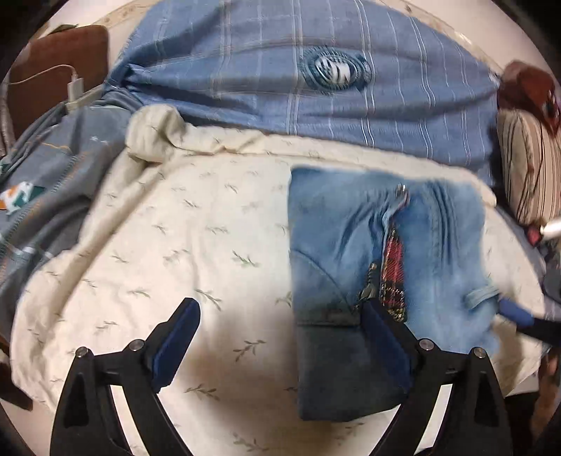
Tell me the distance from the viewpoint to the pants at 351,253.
16.2 cm

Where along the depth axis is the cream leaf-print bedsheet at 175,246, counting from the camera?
20.6 cm

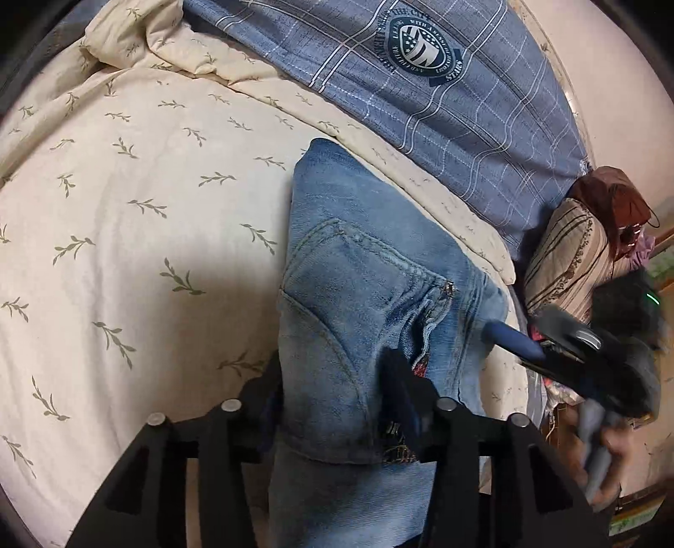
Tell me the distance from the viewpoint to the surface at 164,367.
10.0 cm

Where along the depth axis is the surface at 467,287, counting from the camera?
17.3 cm

